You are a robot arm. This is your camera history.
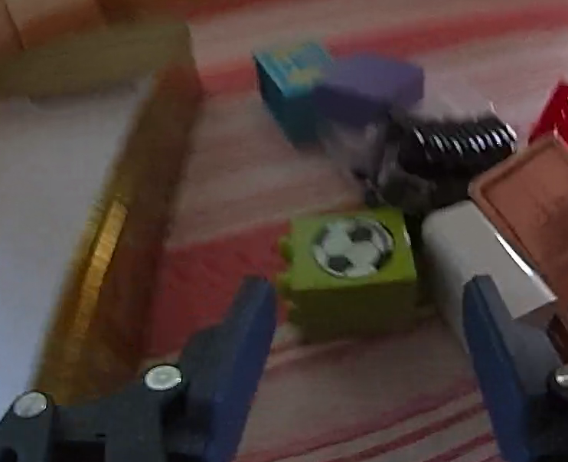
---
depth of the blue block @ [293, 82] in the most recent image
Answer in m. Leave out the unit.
0.234
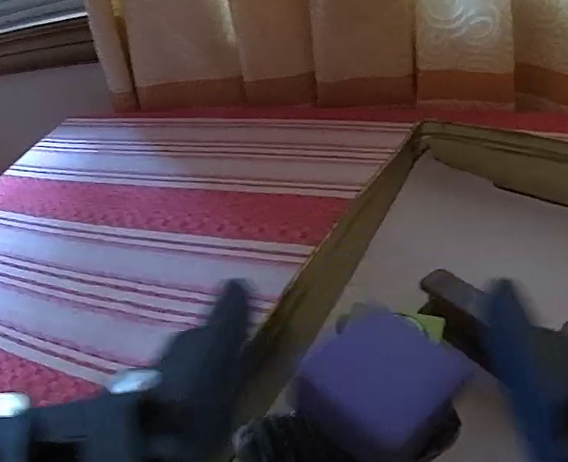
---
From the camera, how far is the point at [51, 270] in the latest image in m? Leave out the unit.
0.285
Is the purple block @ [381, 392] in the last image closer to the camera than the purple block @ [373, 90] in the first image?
yes
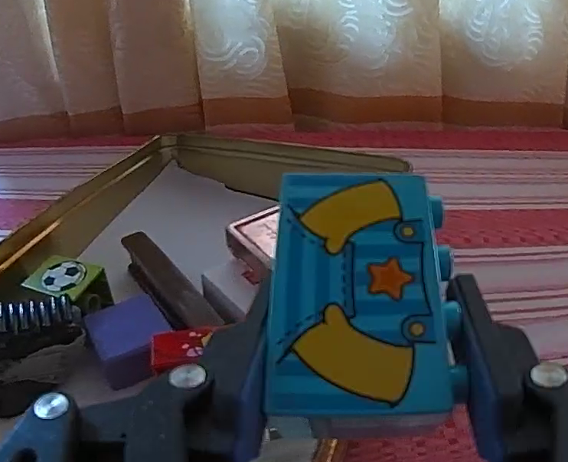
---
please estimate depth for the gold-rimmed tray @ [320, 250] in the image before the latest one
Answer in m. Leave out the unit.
0.196
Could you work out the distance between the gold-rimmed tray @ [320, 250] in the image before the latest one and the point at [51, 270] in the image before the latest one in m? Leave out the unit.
0.194
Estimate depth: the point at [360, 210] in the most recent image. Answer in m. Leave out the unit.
0.113
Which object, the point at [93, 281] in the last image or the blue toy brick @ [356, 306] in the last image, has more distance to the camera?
point at [93, 281] in the last image
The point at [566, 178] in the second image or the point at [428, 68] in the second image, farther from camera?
point at [428, 68] in the second image
